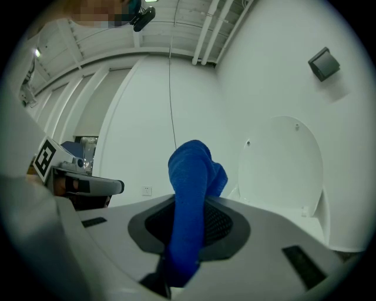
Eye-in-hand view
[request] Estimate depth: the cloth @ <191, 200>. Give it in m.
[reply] 0.078 metres
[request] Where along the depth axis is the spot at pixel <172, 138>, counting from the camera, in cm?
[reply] 89.8 centimetres
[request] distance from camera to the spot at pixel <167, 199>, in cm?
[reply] 8.2 centimetres
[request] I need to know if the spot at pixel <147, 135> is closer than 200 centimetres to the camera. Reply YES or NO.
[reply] YES
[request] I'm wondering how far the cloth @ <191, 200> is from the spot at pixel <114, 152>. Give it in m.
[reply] 1.012 metres
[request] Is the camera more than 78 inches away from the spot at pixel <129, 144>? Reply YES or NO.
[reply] NO
